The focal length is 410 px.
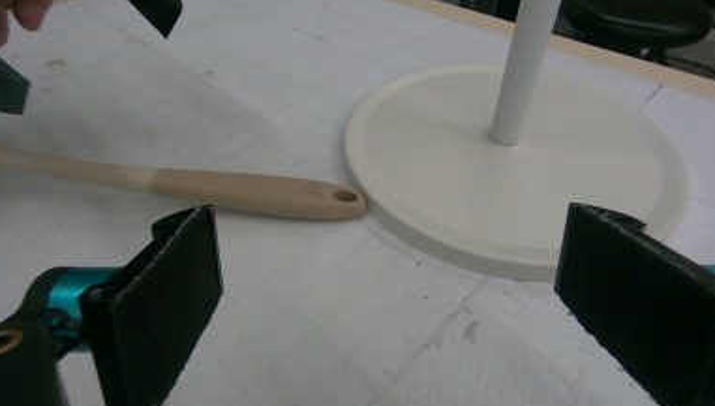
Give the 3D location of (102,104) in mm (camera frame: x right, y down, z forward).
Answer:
(-206, -80, 322)

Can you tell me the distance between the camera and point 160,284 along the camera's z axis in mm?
71

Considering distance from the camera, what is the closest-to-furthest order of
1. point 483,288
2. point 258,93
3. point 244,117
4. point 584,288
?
1. point 584,288
2. point 483,288
3. point 244,117
4. point 258,93

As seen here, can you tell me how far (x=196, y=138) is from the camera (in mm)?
287

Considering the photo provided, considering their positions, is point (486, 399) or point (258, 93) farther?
point (258, 93)

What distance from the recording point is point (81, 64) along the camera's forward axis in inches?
14.71

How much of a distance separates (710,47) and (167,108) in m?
2.297

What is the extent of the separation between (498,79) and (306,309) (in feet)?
0.769

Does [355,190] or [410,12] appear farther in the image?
[410,12]

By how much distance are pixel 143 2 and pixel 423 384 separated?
24.1 centimetres

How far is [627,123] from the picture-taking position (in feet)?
0.888

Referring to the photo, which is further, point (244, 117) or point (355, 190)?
point (244, 117)

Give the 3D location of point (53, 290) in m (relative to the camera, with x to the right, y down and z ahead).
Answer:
(-0.053, 0.015, 0.069)

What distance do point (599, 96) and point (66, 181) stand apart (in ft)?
1.201

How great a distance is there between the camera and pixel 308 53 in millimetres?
383

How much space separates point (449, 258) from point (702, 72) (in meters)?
2.005

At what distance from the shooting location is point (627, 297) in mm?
79

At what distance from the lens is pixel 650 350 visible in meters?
0.074

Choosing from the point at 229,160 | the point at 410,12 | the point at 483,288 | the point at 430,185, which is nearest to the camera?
the point at 483,288

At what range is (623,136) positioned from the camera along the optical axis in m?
0.261

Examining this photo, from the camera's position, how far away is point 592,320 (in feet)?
0.294

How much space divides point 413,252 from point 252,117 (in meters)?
0.169

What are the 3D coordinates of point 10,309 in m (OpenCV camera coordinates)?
(-0.166, 0.051, 0.188)
